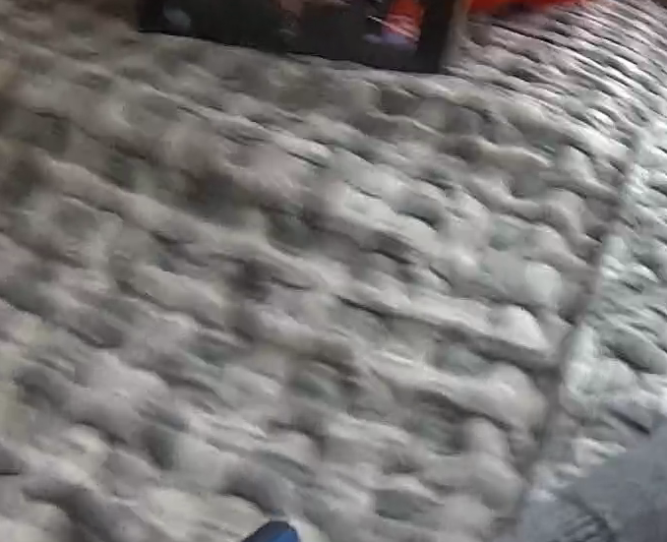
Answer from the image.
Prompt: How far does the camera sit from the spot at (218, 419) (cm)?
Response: I'd say 18.8 cm.

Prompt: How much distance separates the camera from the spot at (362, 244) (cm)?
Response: 23.9 cm or so.

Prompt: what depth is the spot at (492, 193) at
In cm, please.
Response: It's 27.1 cm away.

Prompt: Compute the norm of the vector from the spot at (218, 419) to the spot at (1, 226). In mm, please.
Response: I'd say 115 mm.

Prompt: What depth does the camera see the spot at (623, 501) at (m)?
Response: It's about 0.131 m away.

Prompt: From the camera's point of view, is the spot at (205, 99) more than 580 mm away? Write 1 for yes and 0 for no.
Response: 0

